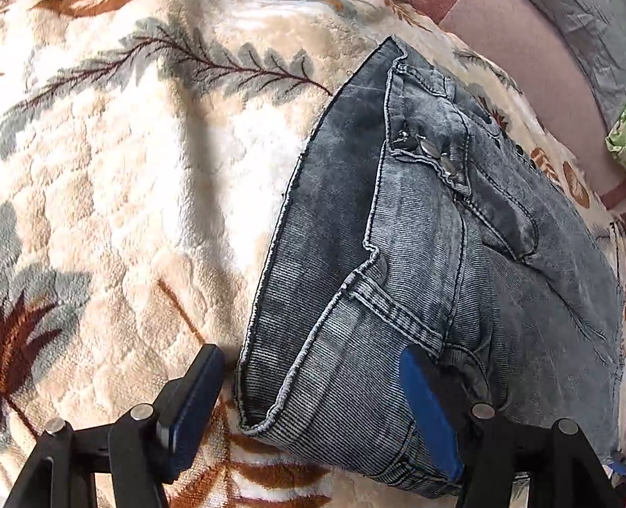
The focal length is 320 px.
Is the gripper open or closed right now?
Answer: The gripper is open.
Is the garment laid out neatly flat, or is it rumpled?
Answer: Rumpled and partly folded over
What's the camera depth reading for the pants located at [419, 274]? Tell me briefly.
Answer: 15.3 cm.
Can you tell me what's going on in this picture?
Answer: A black two-fingered gripper with blue pads is over a grey denim garment lying on a cream blanket with a leaf pattern.
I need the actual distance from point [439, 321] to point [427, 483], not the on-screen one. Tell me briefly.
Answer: Straight line: 8.2 cm.
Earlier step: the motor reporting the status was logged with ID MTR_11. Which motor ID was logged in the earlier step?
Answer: The logged motor ID was MTR_11.
